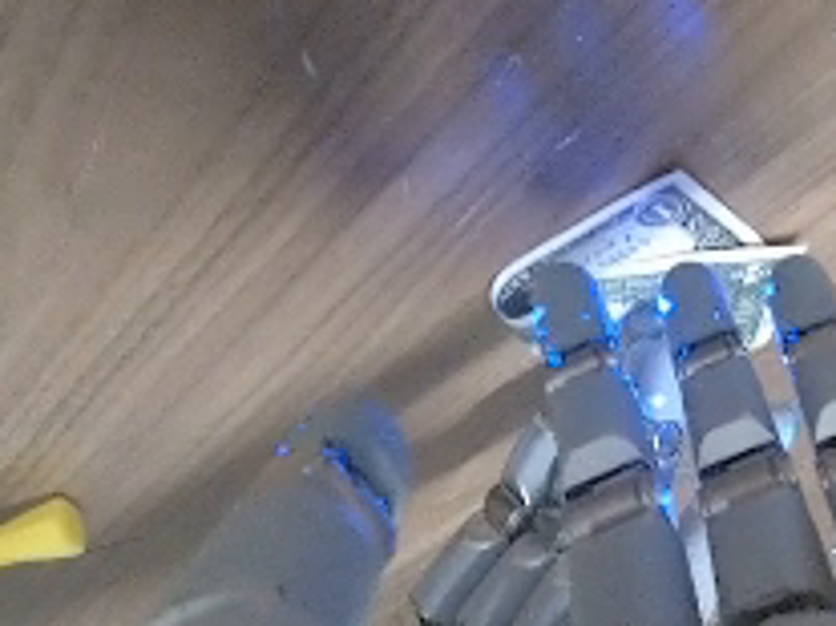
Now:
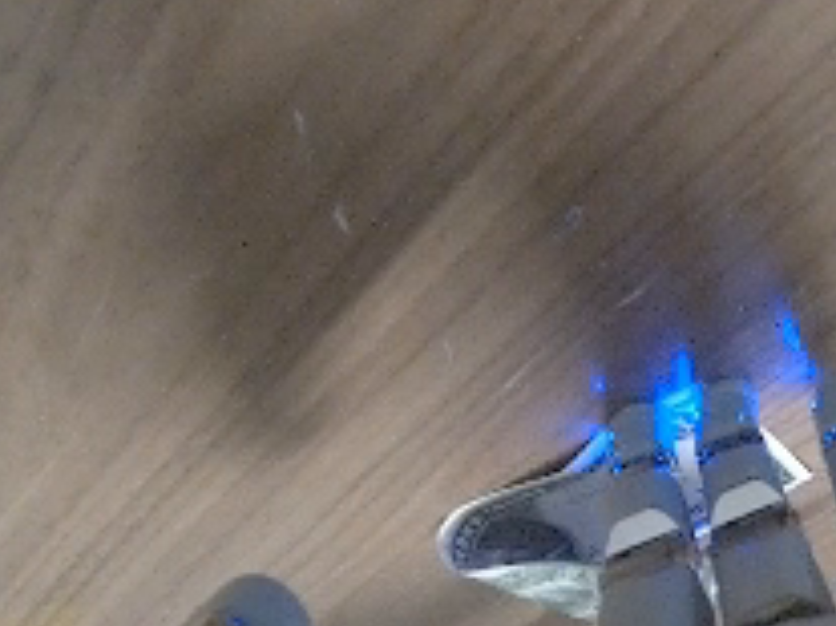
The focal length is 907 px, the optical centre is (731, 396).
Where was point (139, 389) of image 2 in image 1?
[129, 223]
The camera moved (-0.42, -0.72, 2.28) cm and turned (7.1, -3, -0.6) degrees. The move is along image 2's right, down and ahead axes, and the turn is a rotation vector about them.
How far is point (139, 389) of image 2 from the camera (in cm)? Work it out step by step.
Same point in image 1: (129, 223)
Lens distortion: small, but non-square pixels can throw off triangulation
Estimated depth ≈ 12.7 cm
